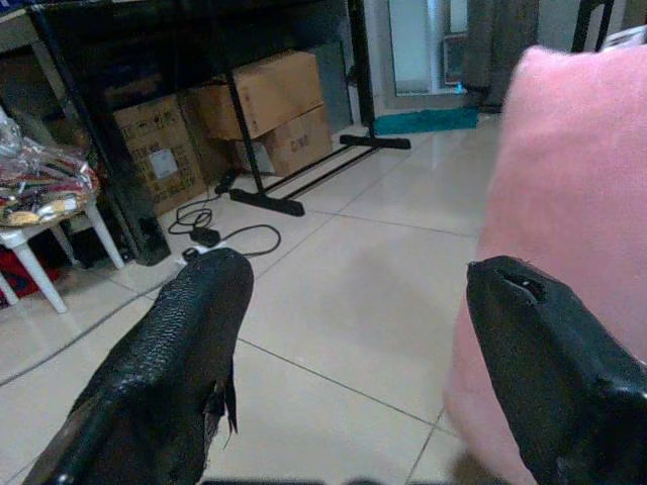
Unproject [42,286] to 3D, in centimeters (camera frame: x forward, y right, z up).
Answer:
(104.7, -72.7, -11.5)

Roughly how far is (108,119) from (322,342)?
808 millimetres

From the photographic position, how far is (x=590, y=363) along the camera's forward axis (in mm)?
61

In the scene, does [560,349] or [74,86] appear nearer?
[560,349]

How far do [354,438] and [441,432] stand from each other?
0.137 meters

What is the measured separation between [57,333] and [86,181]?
1.290 feet

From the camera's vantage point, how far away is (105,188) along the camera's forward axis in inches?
44.55

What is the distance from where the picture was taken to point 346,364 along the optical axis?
2.620 ft

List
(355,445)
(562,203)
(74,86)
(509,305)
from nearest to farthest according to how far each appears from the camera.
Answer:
1. (509,305)
2. (562,203)
3. (355,445)
4. (74,86)

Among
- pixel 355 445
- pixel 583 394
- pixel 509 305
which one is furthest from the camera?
pixel 355 445

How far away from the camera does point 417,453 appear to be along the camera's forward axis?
0.628 m

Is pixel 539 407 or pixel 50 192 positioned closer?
pixel 539 407

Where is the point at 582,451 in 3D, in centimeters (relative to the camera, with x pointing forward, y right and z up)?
(6.2, 3.8, -3.2)

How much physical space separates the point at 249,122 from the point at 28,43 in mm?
657

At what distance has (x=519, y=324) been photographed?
7.7 cm

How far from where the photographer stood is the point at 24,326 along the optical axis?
1.074 m

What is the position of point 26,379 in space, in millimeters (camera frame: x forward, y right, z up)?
(904, -663, -303)

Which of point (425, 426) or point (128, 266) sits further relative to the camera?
point (128, 266)

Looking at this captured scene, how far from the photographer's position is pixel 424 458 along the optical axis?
62.0 cm

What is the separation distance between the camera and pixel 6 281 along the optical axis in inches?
44.73

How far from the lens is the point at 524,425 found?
0.077m

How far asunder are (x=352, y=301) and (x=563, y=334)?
0.889 meters

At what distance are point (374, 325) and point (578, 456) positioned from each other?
2.697 ft
